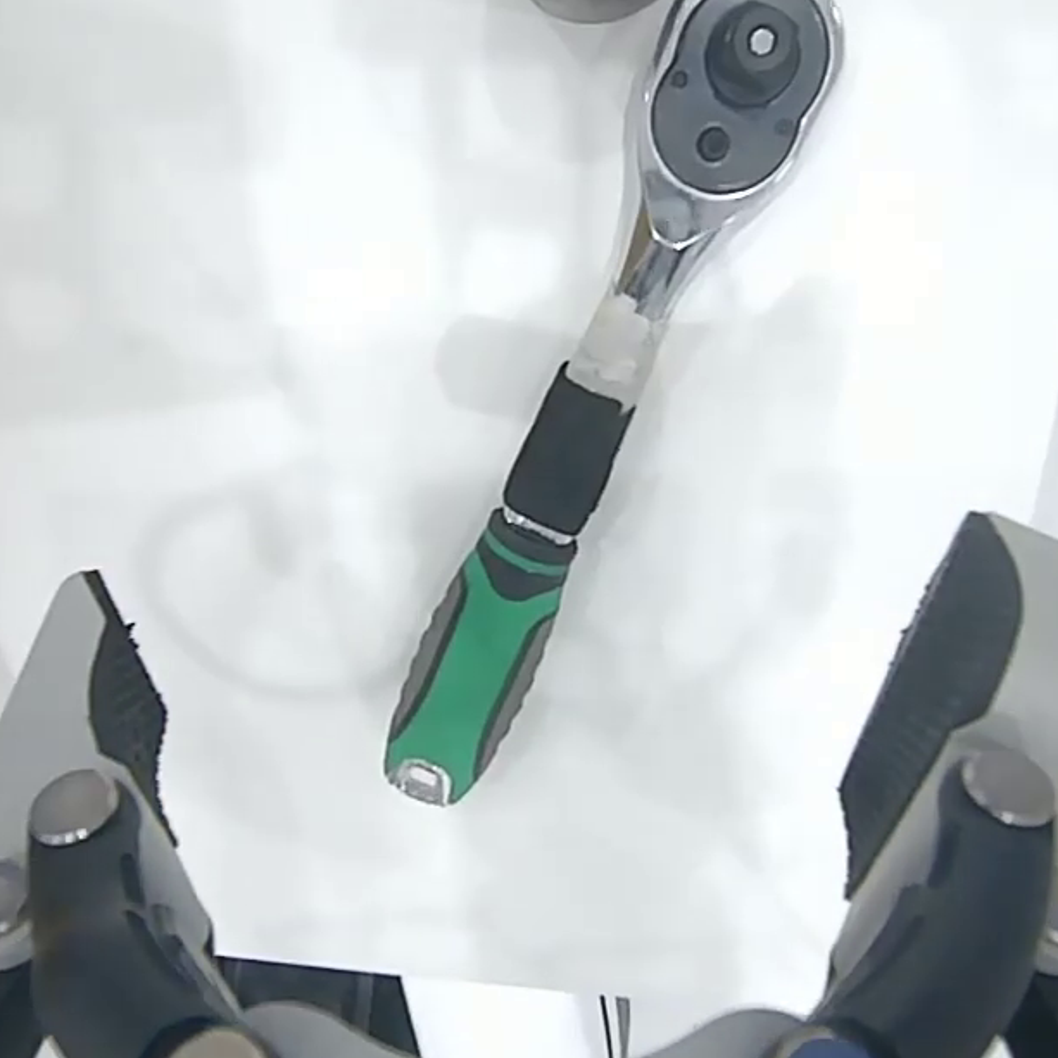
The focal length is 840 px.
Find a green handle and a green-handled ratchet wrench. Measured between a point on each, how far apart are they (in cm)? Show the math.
Green handle: pixel (480, 651), depth ≈ 19.7 cm
Green-handled ratchet wrench: pixel (748, 50), depth ≈ 13.3 cm
Offset in the image plane ≈ 12.0 cm
Depth offset = 19.7 - 13.3 = 6.4 cm
Distance = sqrt(offset in the image plane^2 + depth offset^2) = sqrt(12.0^2 + 6.4^2) = 13.6 cm
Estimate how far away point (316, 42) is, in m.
0.17
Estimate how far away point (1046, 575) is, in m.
0.09
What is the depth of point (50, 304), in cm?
20.3
